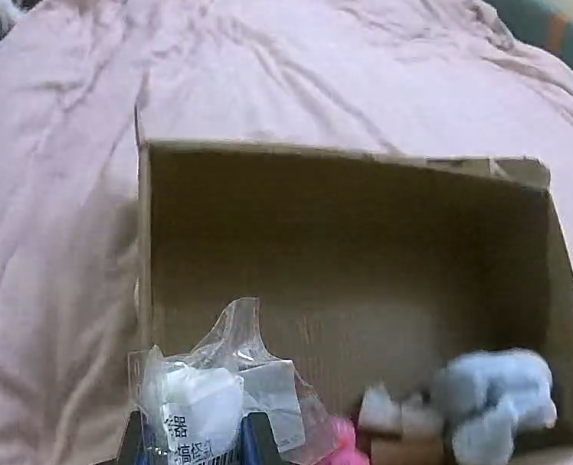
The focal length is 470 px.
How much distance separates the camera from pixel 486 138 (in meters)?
0.712

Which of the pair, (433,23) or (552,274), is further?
(433,23)

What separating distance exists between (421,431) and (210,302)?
0.168 m

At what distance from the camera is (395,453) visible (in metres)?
0.278

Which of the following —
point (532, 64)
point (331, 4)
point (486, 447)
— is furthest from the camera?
point (331, 4)

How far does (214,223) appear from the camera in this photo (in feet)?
1.033

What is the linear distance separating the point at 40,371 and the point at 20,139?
0.255m

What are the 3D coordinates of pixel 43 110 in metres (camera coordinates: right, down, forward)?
(-0.261, -0.144, 0.462)

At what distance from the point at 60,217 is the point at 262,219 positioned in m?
0.190

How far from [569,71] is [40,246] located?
1.230 metres

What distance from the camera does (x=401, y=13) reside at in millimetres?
1181

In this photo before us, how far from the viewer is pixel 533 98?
0.929 m

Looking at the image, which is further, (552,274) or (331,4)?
(331,4)

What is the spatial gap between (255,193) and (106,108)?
1.069 ft

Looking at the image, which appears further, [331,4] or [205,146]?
[331,4]

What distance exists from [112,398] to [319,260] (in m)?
0.178

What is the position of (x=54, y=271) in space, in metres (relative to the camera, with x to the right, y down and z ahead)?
(-0.179, 0.027, 0.335)

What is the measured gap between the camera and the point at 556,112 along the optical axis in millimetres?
895

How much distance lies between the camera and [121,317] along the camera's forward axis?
0.319 metres

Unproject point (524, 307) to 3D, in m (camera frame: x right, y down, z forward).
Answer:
(0.186, 0.050, 0.329)

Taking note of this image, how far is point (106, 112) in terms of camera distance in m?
0.516

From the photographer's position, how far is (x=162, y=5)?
88.2cm

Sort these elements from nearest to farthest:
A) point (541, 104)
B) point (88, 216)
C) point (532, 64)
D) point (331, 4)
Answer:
point (88, 216)
point (541, 104)
point (532, 64)
point (331, 4)
